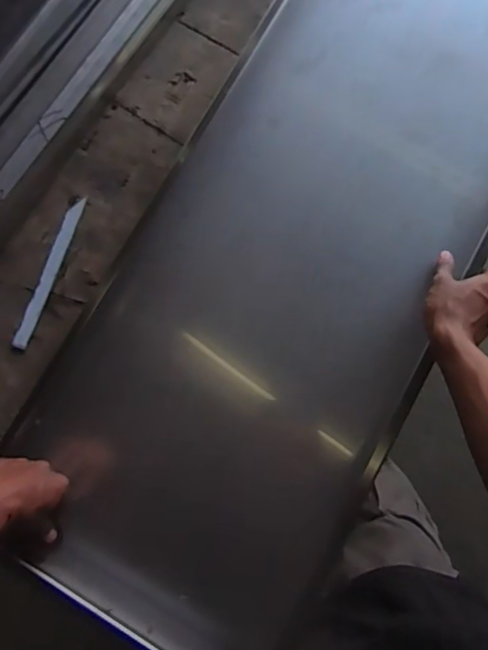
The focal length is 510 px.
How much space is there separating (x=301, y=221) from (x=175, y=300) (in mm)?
196

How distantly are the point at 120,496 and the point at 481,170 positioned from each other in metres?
0.630

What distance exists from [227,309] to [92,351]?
179mm

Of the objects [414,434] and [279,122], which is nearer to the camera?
[279,122]

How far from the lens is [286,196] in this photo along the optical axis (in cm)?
66.1

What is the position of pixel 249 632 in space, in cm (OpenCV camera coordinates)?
(0.7, 35.5, 60.8)

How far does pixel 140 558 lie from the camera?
64.8 cm

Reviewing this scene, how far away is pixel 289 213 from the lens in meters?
0.661

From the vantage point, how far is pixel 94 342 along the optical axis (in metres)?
0.650

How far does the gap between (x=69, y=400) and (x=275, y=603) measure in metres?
0.347

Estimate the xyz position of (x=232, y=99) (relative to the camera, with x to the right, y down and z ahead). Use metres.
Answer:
(-0.015, -0.296, 0.649)

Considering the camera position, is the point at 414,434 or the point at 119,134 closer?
the point at 119,134

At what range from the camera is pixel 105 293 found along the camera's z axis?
2.113 ft

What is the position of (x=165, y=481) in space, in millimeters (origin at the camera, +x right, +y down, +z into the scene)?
(-101, 200, 669)

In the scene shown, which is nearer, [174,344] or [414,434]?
[174,344]

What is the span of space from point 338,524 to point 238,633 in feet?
0.557

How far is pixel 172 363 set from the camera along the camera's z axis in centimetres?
67.7

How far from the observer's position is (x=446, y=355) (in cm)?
53.6

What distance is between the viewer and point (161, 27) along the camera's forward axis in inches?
27.75

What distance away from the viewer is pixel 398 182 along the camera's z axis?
65.7 centimetres

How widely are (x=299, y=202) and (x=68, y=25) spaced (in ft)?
1.332
